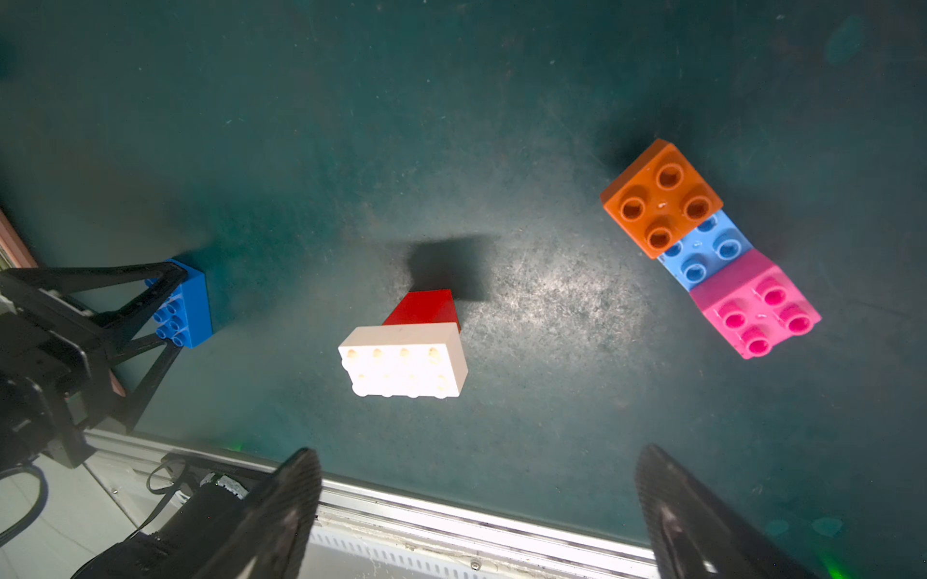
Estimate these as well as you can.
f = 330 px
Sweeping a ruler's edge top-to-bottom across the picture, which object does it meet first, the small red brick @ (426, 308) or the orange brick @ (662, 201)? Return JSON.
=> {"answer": "the orange brick"}
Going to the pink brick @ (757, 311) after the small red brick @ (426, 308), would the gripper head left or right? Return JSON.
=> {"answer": "right"}
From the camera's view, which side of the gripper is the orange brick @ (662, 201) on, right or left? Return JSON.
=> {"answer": "right"}
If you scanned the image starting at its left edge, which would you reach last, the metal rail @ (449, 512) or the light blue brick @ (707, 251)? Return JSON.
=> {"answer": "the light blue brick"}
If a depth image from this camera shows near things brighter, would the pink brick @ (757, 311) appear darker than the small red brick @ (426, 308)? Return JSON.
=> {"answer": "no"}
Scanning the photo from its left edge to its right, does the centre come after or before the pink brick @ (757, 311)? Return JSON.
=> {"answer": "before"}
